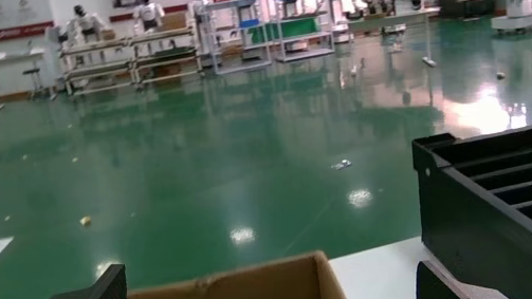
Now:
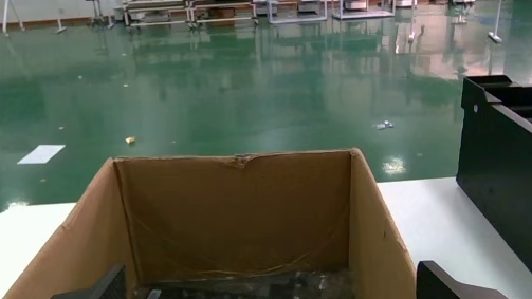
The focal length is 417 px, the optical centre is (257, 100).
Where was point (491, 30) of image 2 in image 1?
[424, 55]
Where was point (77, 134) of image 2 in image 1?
[26, 222]
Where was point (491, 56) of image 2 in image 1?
[429, 80]
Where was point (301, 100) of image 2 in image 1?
[258, 149]
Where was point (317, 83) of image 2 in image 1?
[271, 130]
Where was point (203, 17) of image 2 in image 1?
[149, 76]
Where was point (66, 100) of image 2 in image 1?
[10, 185]
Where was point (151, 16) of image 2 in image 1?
[95, 82]
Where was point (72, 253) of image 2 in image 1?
out of view
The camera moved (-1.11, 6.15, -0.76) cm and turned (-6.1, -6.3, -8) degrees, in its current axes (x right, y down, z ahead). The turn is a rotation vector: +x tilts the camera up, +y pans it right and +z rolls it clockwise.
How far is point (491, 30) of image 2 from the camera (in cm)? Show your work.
In image 1: (424, 55)
Lens distortion: small
Corrected for the turn = (424, 55) rotated by (6.1, 6.3, 8) degrees = (491, 35)
Disparity in y = 35 − 30 = 5 px, too small to triangulate
Estimated depth ≈ 504.0 cm
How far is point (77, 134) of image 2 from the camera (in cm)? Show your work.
In image 1: (26, 222)
Lens distortion: small
Corrected for the turn = (26, 222) rotated by (6.1, 6.3, 8) degrees = (76, 143)
Disparity in y = 143 − 134 = 9 px, too small to triangulate
Estimated depth ≈ 287.3 cm
